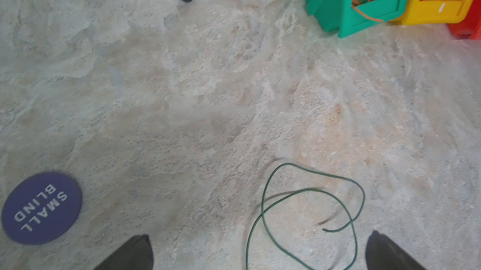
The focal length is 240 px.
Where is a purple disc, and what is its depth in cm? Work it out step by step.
Position in the image: (40, 207)
Edges: (20, 183), (63, 233)
Apparent size = √((63 − 20)² + (233 − 183)²) = 66 px
Real size ≈ 4.8 cm
Depth = focal length × real size / apparent size = 240 × 4.8 / 66 = 17.5 cm
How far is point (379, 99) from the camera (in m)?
0.300
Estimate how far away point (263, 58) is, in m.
0.274
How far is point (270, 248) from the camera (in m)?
0.206
